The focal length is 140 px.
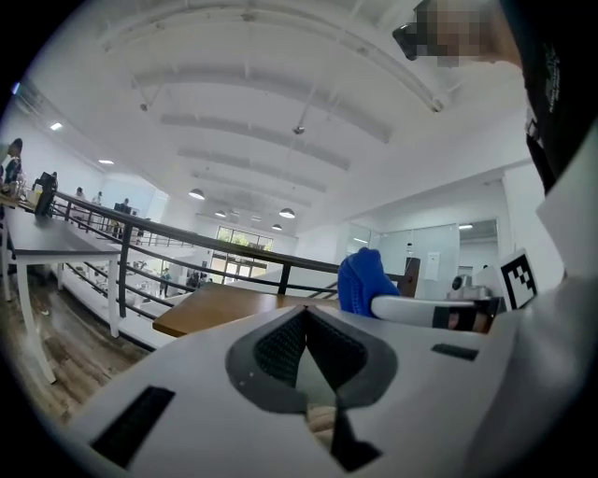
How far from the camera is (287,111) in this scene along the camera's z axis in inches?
85.02

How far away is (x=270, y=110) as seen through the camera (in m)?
2.161

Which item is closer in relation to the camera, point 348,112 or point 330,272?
point 330,272

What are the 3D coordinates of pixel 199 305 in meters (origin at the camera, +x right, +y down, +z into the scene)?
(-0.430, 0.280, 0.483)

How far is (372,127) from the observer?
2074 mm

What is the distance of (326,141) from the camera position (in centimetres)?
277.0

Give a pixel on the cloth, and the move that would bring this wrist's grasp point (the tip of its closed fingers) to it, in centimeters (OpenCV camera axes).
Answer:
(365,279), offset (5.7, -1.2, 2.5)

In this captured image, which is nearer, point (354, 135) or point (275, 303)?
point (275, 303)

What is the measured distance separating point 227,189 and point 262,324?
5.922 meters

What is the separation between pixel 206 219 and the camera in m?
5.294

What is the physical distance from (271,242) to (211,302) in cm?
534.1

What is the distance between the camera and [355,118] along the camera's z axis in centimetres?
198.3

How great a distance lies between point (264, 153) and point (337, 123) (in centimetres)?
202.8

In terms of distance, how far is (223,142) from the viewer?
2.979 m

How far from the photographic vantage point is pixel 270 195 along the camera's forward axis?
4.979 metres

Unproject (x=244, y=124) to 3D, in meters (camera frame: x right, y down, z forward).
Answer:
(-1.303, -2.583, 2.537)

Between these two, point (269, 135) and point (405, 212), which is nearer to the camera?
point (269, 135)

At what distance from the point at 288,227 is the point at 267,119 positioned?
13.516 feet
